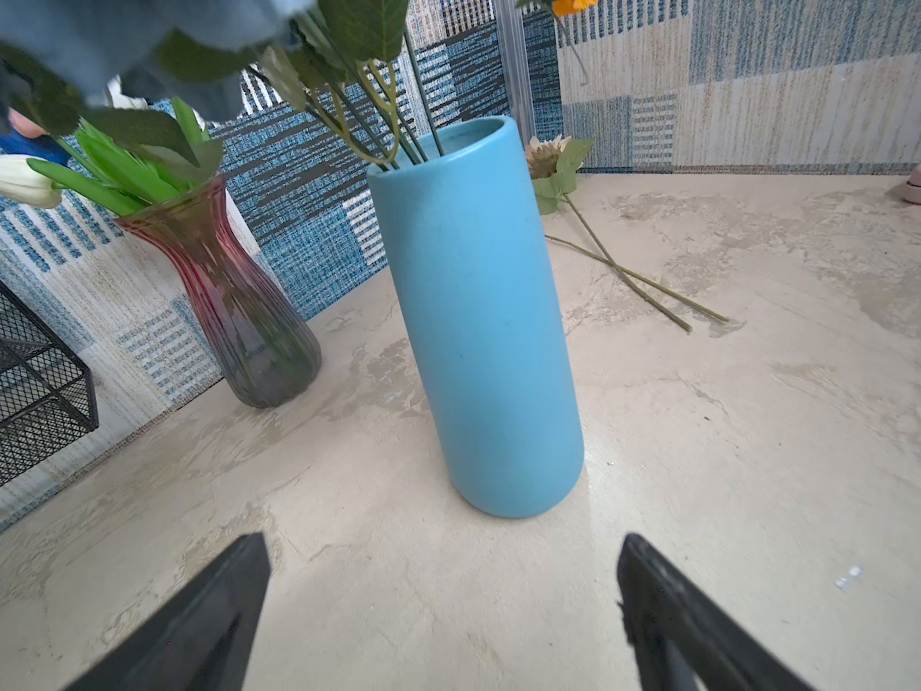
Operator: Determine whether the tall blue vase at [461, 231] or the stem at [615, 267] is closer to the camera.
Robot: tall blue vase
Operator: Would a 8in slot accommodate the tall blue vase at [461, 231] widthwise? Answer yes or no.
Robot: yes
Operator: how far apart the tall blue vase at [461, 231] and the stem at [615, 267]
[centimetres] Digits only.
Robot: 34.3
